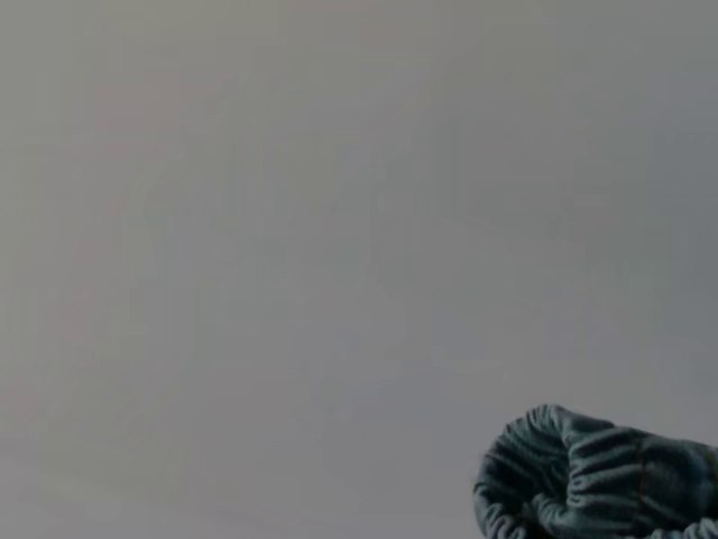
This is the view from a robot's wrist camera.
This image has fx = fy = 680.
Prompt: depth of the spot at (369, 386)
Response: About 17.3 inches from the camera.

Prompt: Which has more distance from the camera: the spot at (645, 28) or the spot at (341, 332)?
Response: Looks like the spot at (341, 332).

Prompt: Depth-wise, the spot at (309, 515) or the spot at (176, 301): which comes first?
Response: The spot at (176, 301) is in front.

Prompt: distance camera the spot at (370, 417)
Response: The depth is 18.2 inches.

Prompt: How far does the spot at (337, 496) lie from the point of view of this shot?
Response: It's 21.0 inches away.

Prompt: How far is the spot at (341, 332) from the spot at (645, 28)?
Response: Roughly 9.1 inches.

